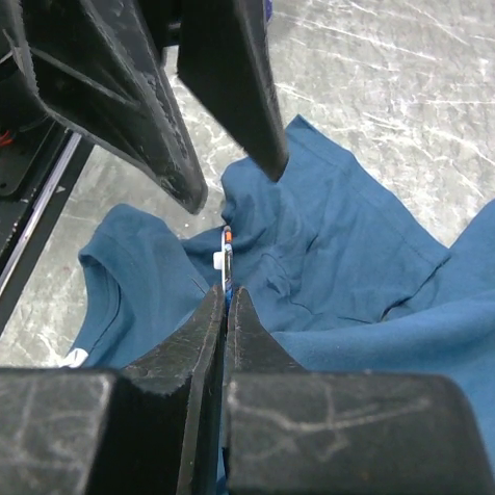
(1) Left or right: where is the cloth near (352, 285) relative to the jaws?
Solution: Right
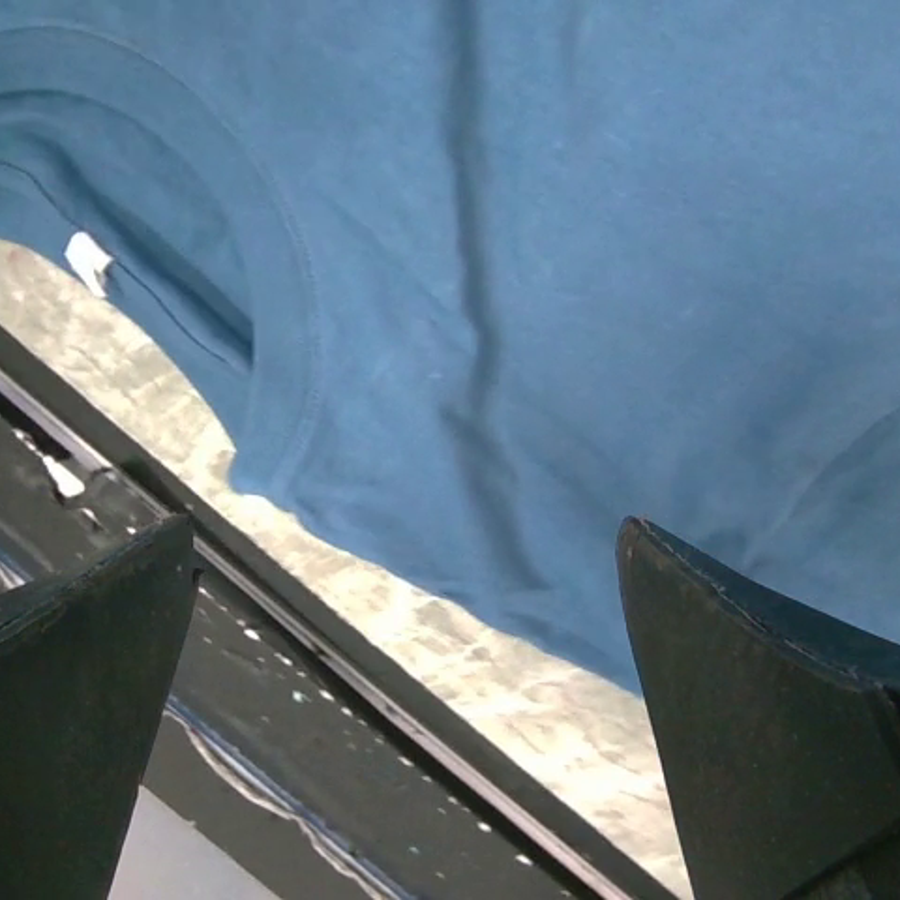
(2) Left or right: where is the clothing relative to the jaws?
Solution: Right
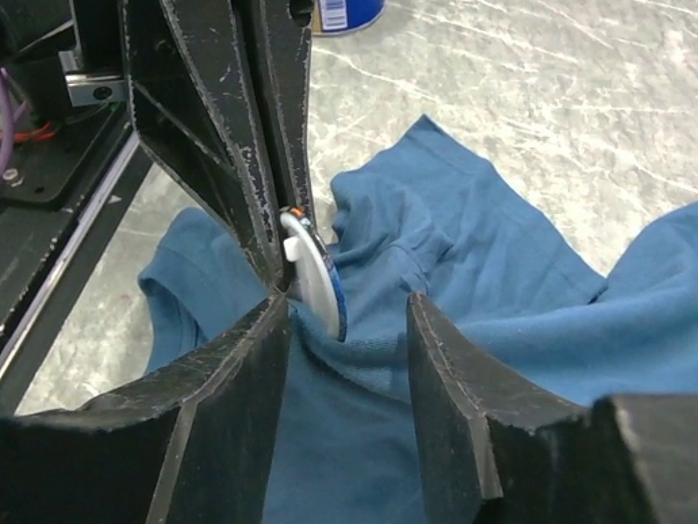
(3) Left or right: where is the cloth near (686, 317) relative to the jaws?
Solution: Right
